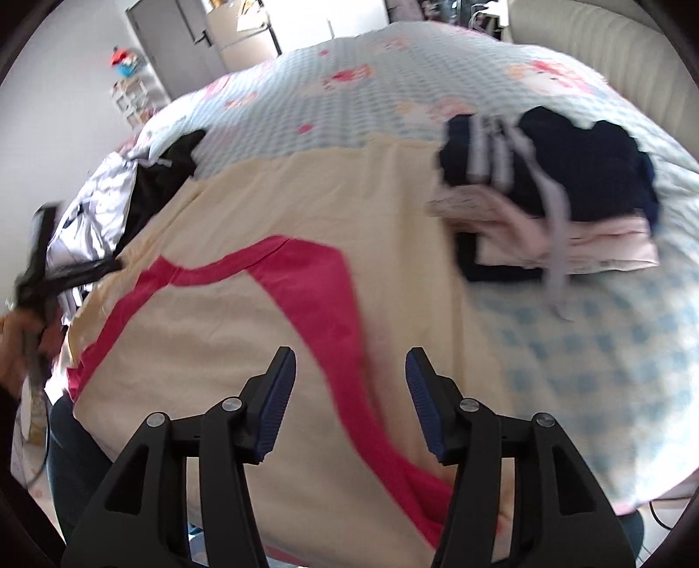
Question: Compute the depth of the spot at pixel (451, 73) in camera coordinates.
A: 462 millimetres B: 1347 millimetres C: 789 millimetres D: 2299 millimetres
Answer: A

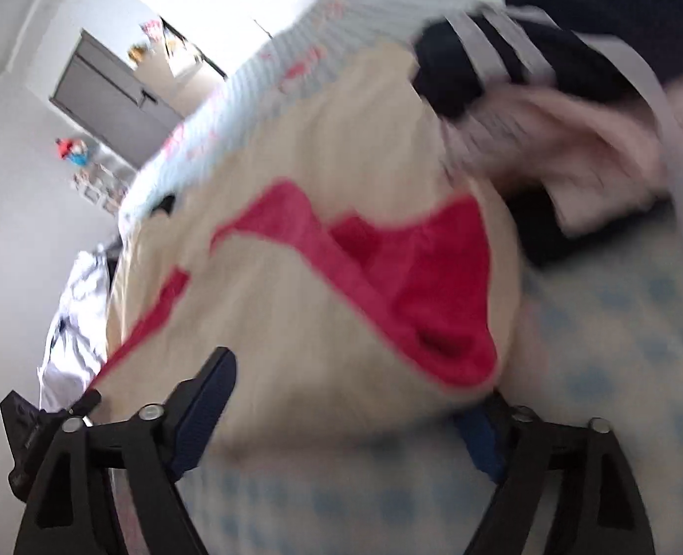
Question: Compute the depth of the spot at pixel (457, 482) in camera coordinates.
A: 96 millimetres B: 209 millimetres C: 455 millimetres
Answer: A

